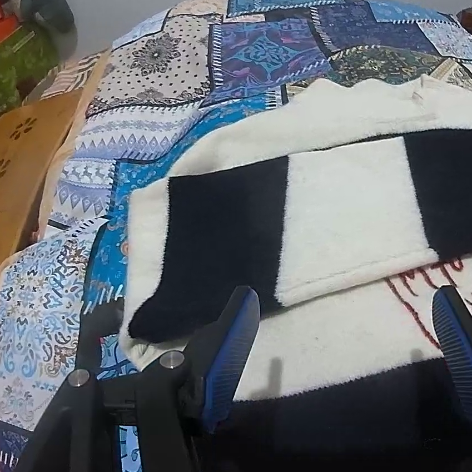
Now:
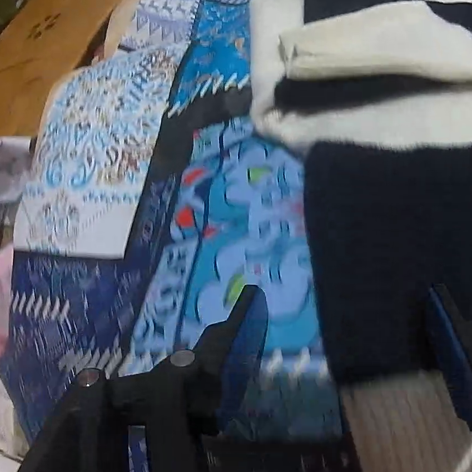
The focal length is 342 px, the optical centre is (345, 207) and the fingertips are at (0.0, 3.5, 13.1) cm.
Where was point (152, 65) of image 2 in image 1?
[67, 260]
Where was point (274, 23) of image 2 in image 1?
[144, 230]
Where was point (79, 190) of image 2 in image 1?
[29, 379]
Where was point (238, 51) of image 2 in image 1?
[123, 258]
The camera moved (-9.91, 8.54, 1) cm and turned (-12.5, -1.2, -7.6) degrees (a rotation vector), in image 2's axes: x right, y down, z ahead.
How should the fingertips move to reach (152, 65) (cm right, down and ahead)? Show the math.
Same point in image 1: (67, 260)
Lens distortion: too large to triangulate
Depth by eye ≈ 25.0 cm
Right of the camera ≈ -17.2 cm
Down from the camera ≈ -12.7 cm
From the fingertips = (right, down, depth) − fingertips = (-17.2, -12.7, 25.0) − (0.0, 3.5, 13.1) = (-17.2, -16.2, 11.9) cm
Between the fingers? no
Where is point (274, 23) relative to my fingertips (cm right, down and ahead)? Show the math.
Same point in image 1: (144, 230)
Lens distortion: too large to triangulate
Depth by eye ≈ 22.6 cm
Right of the camera ≈ -5.3 cm
Down from the camera ≈ -13.8 cm
From the fingertips = (right, down, depth) − fingertips = (-5.3, -13.8, 22.6) − (0.0, 3.5, 13.1) = (-5.3, -17.3, 9.5) cm
Between the fingers? no
